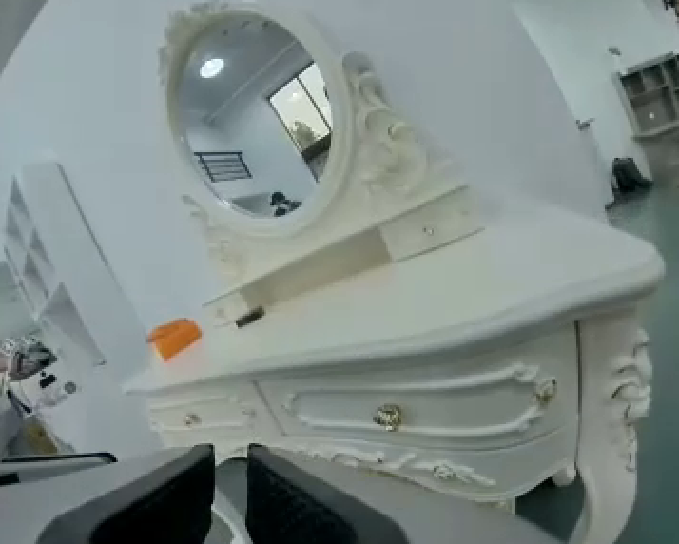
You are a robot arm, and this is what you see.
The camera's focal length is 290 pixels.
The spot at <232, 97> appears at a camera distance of 72.2 cm.
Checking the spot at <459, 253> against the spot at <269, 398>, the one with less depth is the spot at <269, 398>.
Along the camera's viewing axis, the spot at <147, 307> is 107.2 cm out.
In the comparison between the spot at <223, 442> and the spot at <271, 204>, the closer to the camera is the spot at <223, 442>.
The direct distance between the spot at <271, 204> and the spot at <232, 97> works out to 32.9 cm.
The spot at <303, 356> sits 36.4 cm from the camera.
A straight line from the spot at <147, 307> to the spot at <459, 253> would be 120.1 cm long.
